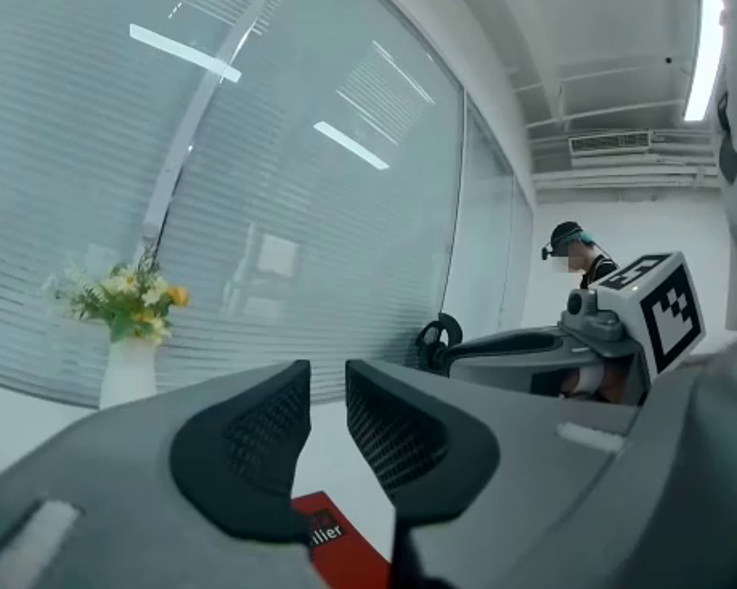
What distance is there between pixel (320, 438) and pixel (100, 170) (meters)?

0.726 m

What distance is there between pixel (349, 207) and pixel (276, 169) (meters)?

0.231 m

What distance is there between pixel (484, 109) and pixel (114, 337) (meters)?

1.937 m

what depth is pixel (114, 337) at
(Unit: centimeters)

20.8 cm

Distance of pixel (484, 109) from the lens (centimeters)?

124.4 cm

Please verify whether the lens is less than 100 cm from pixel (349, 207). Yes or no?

yes

